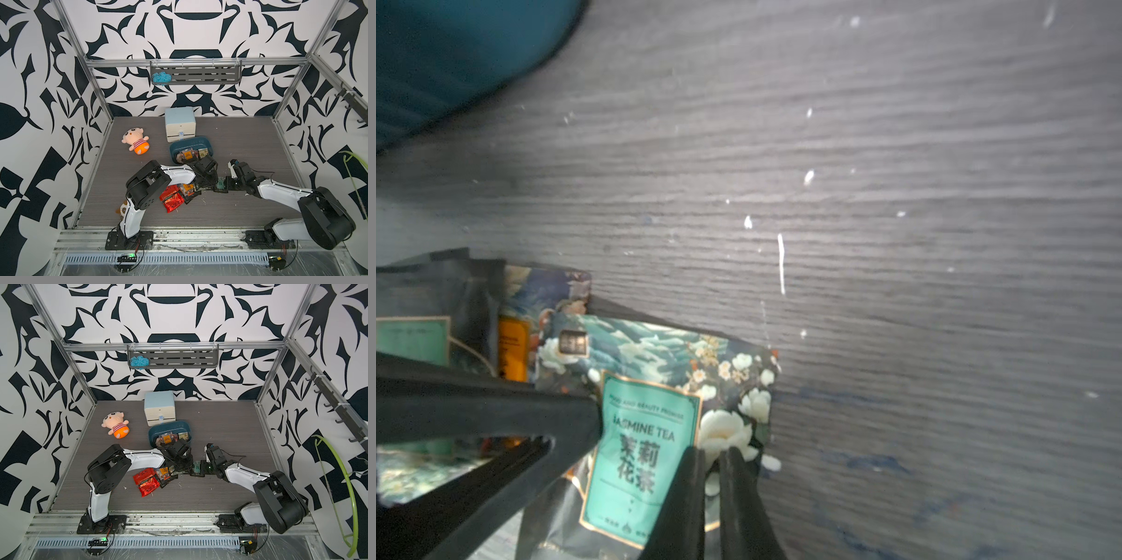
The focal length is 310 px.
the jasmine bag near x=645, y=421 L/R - left
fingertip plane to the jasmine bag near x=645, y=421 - 0.6 cm
